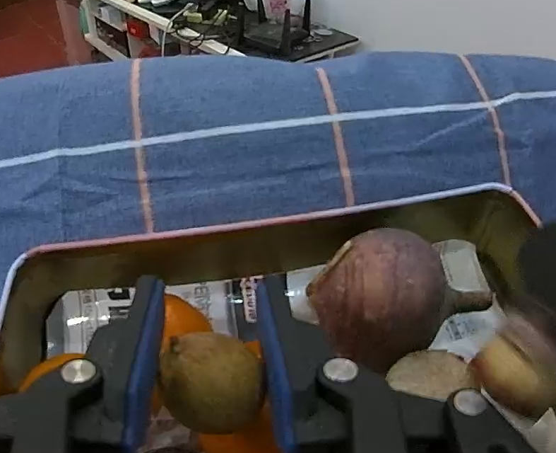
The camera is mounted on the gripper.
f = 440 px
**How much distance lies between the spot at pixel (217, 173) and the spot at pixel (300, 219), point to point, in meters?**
0.053 meters.

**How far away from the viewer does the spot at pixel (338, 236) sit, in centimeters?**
16.6 centimeters.

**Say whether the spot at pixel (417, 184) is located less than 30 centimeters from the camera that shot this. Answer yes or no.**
Yes.

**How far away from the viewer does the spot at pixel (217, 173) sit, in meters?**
0.187 meters.

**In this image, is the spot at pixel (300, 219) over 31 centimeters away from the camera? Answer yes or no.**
No.

